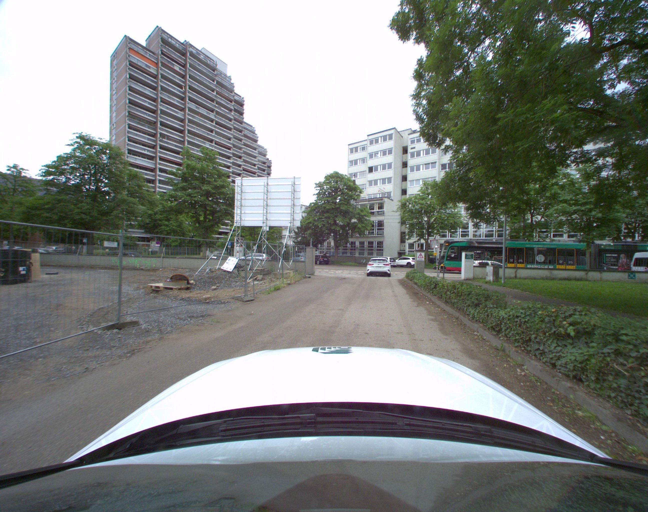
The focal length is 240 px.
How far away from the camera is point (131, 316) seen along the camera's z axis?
5.84 meters

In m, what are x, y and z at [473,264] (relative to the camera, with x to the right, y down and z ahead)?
(11.35, 0.79, 19.04)

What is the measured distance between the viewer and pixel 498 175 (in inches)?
172

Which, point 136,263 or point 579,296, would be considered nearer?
point 579,296

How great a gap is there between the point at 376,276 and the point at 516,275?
8.71 metres

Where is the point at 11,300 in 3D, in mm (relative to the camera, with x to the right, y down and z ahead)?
(-9511, 1357, 7283)

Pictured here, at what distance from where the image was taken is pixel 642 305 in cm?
654

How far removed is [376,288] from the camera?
1108 cm

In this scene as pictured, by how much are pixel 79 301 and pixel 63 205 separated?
23.0 metres

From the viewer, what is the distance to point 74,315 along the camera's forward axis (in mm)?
5903

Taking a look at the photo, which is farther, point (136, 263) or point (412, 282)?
point (136, 263)

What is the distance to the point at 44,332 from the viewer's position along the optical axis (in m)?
4.74

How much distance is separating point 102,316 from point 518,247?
29152 mm

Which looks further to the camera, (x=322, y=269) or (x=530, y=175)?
(x=322, y=269)

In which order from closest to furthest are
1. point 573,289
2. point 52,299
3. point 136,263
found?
point 52,299, point 573,289, point 136,263

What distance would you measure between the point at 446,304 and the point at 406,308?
1.11 metres

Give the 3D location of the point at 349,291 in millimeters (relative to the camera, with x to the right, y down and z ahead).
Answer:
(843, 1512, 9929)

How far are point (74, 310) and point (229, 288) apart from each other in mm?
4463

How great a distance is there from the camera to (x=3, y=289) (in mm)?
8828

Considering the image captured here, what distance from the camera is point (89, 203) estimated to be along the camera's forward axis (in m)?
24.3

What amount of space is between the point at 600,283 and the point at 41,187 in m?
44.7

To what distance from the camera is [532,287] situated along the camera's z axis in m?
10.6

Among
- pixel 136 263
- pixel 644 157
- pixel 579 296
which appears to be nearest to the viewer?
pixel 644 157
